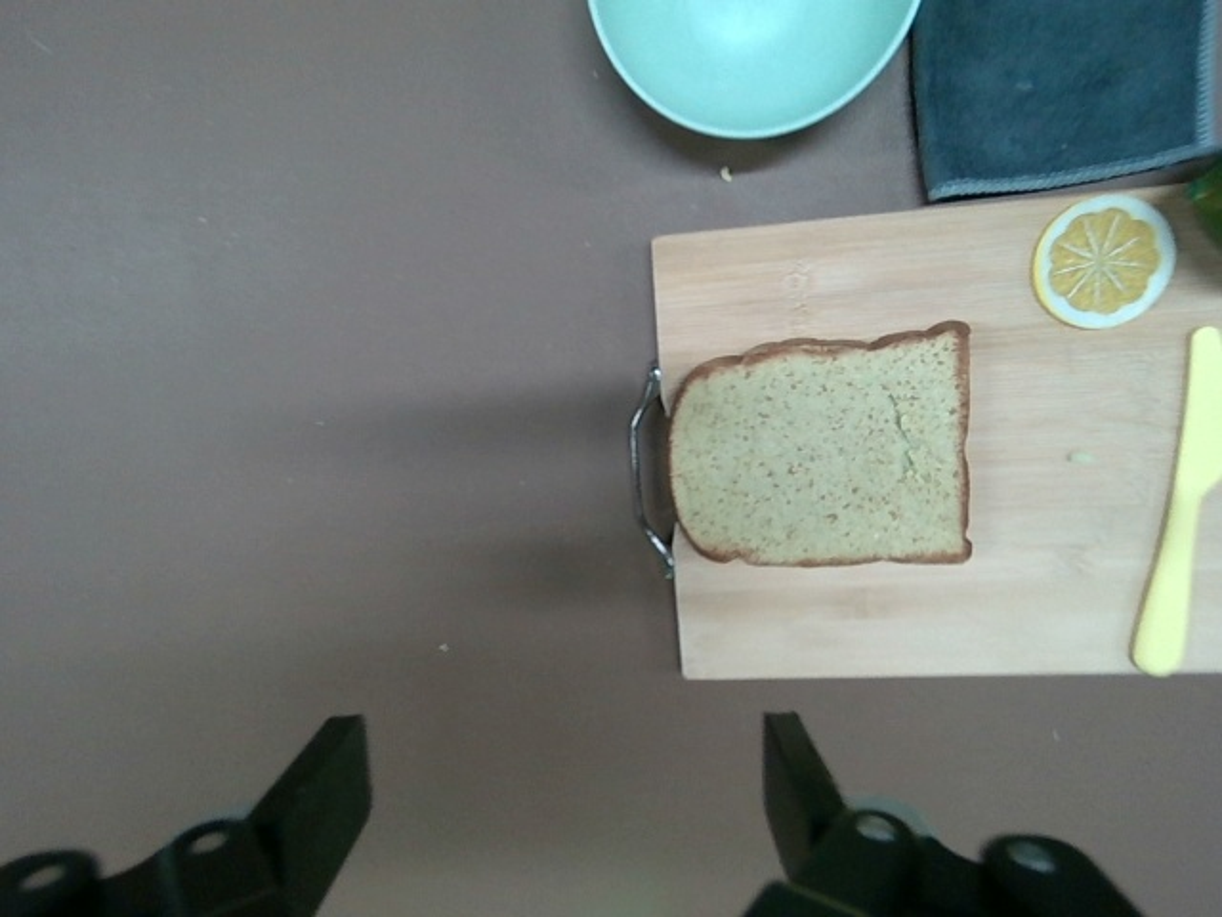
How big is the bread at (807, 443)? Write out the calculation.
True span ≈ 13.9 cm
Edge pixels: (668, 445), (964, 442)
Span in the image = √((964 - 668)² + (445 - 442)²) = 296 px
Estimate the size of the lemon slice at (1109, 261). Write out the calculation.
True span ≈ 5.9 cm
Edge pixels: (1033, 261), (1173, 261)
Span in the image = 1173 - 1033 = 140 px
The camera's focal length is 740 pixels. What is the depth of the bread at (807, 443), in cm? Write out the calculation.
Distance = focal length · true span / span in the image = 740 · 13.9 / 296 = 34.8 cm
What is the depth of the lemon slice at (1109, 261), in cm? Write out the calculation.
Distance = focal length · true span / span in the image = 740 · 5.9 / 140 = 31.2 cm
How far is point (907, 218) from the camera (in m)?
0.339
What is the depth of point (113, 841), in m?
0.507
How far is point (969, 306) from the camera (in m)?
0.346
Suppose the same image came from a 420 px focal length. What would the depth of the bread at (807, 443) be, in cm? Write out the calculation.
Distance = focal length · true span / span in the image = 420 · 13.9 / 296 = 19.7 cm
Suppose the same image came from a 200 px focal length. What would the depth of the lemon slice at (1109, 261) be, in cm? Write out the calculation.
Distance = focal length · true span / span in the image = 200 · 5.9 / 140 = 8.4 cm
